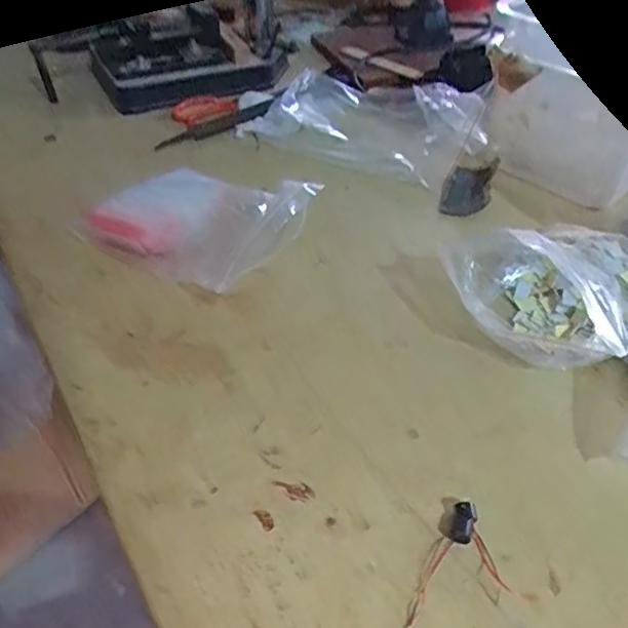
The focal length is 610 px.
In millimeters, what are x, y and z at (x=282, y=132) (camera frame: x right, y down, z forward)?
(-37, -214, 724)

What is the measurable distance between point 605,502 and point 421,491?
0.109m

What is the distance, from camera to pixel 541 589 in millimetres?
324

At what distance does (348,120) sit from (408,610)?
60.2 centimetres

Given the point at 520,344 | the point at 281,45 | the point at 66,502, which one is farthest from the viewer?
the point at 66,502

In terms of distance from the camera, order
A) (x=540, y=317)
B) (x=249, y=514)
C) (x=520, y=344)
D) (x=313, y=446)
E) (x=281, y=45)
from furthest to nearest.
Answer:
(x=281, y=45), (x=540, y=317), (x=520, y=344), (x=313, y=446), (x=249, y=514)

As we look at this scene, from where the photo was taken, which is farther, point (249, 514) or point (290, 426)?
point (290, 426)

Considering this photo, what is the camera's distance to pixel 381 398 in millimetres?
417

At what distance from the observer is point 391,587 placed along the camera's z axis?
32.1 centimetres

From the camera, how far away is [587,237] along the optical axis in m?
0.494

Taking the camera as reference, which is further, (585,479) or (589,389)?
(589,389)

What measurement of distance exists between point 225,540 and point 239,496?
31 millimetres

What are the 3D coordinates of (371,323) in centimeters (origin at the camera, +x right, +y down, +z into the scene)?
(4.5, 0.8, 47.4)

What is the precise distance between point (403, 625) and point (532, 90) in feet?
1.599

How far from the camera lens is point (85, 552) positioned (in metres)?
1.074

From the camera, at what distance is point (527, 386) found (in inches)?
16.96

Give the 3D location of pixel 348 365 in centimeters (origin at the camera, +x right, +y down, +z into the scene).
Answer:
(2.5, 3.7, 44.2)

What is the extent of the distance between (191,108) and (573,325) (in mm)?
560

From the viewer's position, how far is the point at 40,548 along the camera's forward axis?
1.082 metres

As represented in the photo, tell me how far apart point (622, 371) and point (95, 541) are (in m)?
0.956

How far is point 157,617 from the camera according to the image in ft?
1.004

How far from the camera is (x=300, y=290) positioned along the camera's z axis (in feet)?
1.618

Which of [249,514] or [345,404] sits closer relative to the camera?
[249,514]
